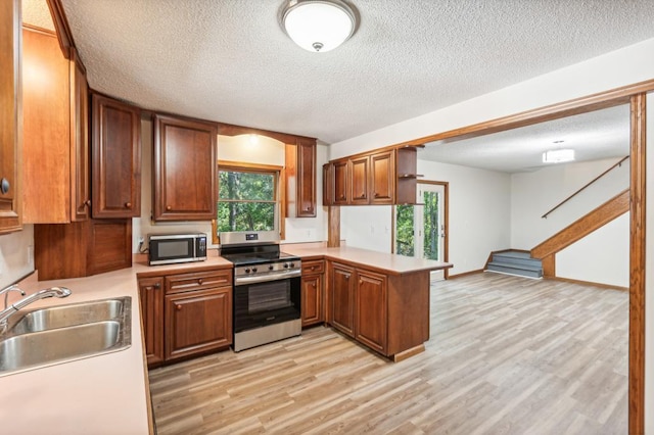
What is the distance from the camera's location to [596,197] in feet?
19.8

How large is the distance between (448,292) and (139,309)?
4759mm

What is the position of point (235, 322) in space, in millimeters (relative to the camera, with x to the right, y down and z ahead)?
(-903, 1035, 2941)

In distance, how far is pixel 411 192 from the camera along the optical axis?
129 inches

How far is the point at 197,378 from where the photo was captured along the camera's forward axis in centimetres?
253

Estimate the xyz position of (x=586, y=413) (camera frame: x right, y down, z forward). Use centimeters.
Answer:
(186, 140, 213)

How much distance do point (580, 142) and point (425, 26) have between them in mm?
4176

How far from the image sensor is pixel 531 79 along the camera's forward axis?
2.12 meters

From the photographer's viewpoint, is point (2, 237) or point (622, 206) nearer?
point (2, 237)

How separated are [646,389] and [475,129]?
6.36 ft

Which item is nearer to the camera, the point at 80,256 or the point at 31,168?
the point at 31,168

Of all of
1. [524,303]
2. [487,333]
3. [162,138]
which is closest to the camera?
[162,138]

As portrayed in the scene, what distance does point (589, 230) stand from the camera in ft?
19.4

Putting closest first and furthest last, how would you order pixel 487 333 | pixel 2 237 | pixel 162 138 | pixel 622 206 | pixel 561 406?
pixel 2 237, pixel 561 406, pixel 162 138, pixel 487 333, pixel 622 206

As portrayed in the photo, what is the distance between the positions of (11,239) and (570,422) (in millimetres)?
3829

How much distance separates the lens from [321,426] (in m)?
1.98

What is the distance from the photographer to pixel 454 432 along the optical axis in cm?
194

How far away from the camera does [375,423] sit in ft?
6.60

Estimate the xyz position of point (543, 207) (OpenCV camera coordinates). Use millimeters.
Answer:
(5112, -230, 7043)

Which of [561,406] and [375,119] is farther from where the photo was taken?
[375,119]

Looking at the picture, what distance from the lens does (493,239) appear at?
7.09m

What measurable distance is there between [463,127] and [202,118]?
2533 millimetres

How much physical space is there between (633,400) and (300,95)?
2.93 metres
